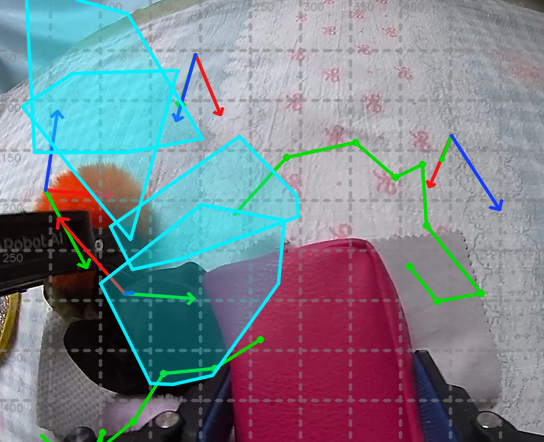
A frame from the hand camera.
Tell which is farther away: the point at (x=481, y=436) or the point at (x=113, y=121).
The point at (x=113, y=121)
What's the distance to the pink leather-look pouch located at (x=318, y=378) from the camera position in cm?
8.3 cm
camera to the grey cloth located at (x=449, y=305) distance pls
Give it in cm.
11.7 cm
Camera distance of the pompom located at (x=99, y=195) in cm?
13.5 cm
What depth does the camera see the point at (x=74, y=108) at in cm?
27.2 cm
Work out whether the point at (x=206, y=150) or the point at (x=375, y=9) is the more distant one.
The point at (x=375, y=9)
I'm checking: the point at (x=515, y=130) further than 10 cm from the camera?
Yes
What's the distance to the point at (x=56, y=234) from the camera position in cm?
8.6 cm
